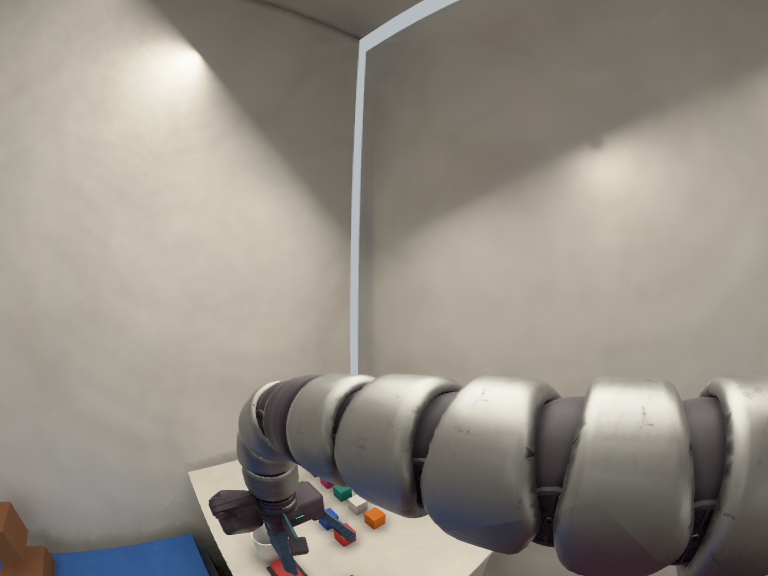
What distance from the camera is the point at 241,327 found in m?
1.050

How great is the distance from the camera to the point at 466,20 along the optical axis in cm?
89.9

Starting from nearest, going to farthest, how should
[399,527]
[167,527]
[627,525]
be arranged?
1. [627,525]
2. [399,527]
3. [167,527]

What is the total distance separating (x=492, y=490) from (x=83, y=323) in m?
1.129

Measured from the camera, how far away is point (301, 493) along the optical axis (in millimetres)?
402

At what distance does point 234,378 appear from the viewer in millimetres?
1038

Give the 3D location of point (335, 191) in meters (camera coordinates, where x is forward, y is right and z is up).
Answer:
(1.272, -0.205, 0.408)

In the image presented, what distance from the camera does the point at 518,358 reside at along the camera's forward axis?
90.3 cm

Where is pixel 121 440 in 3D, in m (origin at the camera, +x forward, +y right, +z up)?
(0.727, -0.917, -0.533)

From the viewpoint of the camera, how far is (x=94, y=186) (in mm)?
641

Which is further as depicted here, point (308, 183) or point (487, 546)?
point (308, 183)

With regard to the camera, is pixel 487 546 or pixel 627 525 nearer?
pixel 627 525

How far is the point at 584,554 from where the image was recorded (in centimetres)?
7.2

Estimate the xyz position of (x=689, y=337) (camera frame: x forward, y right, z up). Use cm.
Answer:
(51.4, 77.0, -12.5)

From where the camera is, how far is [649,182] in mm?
572

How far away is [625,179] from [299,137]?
114.6 centimetres

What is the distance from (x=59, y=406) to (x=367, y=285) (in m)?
1.368

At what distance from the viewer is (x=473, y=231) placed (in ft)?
3.294

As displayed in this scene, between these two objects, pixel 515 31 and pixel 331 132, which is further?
pixel 331 132

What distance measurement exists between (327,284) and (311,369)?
366 millimetres

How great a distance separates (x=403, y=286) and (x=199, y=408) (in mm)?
926

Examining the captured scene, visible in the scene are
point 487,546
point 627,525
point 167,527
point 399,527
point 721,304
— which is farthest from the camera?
point 167,527

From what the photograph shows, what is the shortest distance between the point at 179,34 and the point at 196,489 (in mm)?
1624
